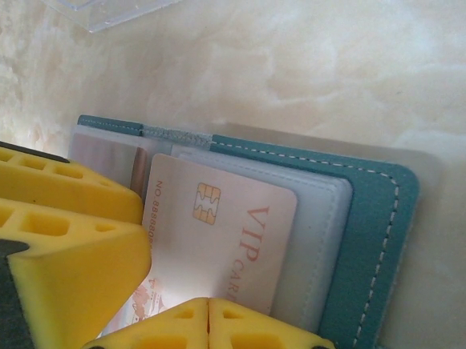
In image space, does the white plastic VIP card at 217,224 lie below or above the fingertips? above
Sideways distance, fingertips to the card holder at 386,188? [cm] right 4 cm
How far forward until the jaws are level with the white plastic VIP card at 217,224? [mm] around 12 mm
